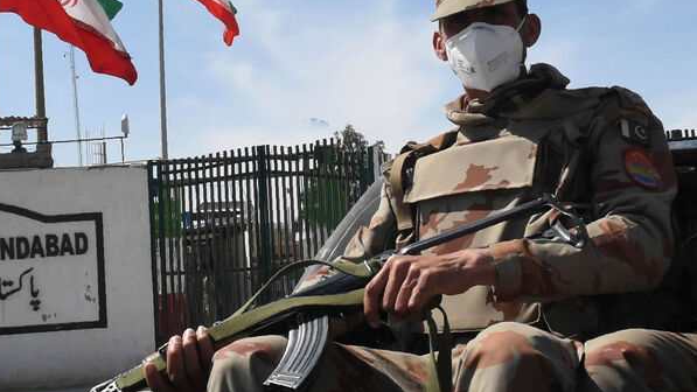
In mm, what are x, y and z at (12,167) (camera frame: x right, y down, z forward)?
(-6567, -559, 22228)

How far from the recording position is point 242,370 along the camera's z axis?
1977mm

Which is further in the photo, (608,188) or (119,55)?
(119,55)

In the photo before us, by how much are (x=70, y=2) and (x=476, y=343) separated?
15217 mm

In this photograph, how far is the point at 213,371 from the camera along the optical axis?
1997 millimetres

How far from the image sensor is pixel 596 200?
7.82 ft

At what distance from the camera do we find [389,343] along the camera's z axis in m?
2.59

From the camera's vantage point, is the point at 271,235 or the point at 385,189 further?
the point at 271,235

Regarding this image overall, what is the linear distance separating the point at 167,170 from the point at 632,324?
1184 cm

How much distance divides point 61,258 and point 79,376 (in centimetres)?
145

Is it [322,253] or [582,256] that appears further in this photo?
[322,253]

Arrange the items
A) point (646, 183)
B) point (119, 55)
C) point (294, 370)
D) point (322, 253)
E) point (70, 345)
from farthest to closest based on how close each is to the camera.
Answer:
point (119, 55) → point (70, 345) → point (322, 253) → point (646, 183) → point (294, 370)

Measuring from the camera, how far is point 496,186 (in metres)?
2.52

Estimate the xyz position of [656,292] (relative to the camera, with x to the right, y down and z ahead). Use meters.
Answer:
(0.73, 0.23, 2.45)

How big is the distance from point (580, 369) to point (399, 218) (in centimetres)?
104

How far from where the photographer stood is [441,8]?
2.76 meters

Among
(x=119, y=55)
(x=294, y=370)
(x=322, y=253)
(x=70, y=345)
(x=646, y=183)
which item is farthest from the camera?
(x=119, y=55)

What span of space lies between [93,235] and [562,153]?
38.4ft

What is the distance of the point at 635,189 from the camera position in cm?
234

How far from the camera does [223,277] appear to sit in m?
13.8

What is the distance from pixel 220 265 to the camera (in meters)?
13.8

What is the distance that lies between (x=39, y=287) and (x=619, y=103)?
1188cm

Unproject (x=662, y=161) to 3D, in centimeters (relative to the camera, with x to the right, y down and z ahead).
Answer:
(74, -8, 244)
